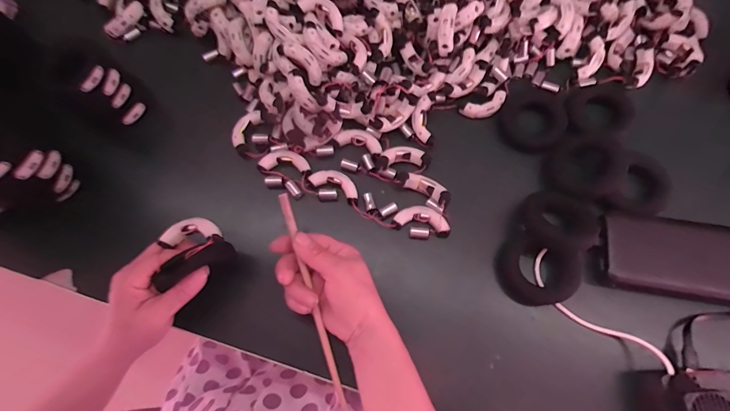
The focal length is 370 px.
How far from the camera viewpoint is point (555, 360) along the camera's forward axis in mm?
386

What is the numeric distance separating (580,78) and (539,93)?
0.05m

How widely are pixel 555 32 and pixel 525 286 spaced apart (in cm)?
29.9

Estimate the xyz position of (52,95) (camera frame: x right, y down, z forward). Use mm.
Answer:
(-326, -115, 385)

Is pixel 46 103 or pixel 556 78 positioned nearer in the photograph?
pixel 46 103

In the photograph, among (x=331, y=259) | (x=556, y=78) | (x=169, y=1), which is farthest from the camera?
(x=169, y=1)

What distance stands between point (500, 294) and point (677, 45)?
35.8cm

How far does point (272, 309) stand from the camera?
1.332ft

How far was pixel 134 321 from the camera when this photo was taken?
31.2cm

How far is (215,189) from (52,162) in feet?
1.03

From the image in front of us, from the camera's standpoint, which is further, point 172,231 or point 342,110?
point 342,110

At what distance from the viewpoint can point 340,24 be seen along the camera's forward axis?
41.5cm

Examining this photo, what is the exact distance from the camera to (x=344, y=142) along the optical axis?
42.2 cm

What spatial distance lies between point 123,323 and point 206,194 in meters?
0.39

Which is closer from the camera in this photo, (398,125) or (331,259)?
(331,259)

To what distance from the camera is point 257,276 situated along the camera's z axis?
0.42 metres

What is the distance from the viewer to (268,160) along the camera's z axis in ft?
1.36

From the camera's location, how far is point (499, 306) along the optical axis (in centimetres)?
39.9

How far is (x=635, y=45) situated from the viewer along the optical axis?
443 millimetres

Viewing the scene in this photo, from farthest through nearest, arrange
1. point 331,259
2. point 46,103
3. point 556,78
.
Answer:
point 556,78
point 46,103
point 331,259

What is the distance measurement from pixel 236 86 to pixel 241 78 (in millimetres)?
12

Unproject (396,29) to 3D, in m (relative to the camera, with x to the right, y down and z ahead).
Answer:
(0.037, -0.210, 0.442)

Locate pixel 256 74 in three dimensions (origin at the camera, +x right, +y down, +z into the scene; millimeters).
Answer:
(-133, -160, 452)
